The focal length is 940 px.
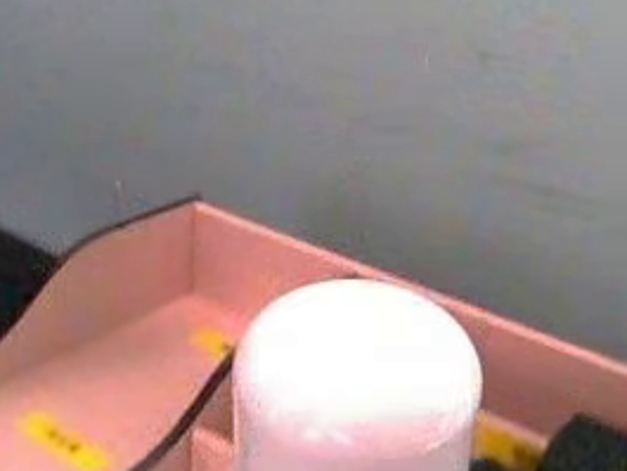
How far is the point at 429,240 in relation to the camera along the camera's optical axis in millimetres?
523

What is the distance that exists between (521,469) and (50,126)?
479mm

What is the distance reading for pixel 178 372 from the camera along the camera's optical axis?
1.454ft

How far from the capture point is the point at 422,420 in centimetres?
11.3

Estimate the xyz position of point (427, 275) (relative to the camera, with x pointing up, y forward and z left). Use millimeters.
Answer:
(-23, 532, -64)

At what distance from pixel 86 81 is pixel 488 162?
0.312m

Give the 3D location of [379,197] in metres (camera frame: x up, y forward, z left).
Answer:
(0.022, 0.535, -0.038)

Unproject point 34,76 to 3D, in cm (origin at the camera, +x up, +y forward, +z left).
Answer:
(11.9, 69.2, 20.9)

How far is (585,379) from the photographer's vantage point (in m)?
0.378

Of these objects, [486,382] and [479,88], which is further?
[479,88]

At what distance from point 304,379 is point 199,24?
492 millimetres

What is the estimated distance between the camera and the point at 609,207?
1.494ft

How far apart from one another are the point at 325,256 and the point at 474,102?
11.5 cm

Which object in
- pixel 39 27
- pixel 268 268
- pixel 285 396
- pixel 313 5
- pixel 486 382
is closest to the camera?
pixel 285 396

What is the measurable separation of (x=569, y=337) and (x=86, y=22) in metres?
0.383

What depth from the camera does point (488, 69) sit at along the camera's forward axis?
1.546 ft

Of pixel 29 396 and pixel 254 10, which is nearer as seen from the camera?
pixel 29 396

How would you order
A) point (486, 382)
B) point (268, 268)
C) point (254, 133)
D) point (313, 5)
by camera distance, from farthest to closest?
point (254, 133)
point (313, 5)
point (268, 268)
point (486, 382)

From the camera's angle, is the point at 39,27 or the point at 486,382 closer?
the point at 486,382

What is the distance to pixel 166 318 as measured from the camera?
487mm

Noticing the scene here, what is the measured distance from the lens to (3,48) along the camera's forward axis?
2.311ft

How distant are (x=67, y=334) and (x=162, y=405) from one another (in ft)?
0.219

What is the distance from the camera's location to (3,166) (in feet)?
2.469
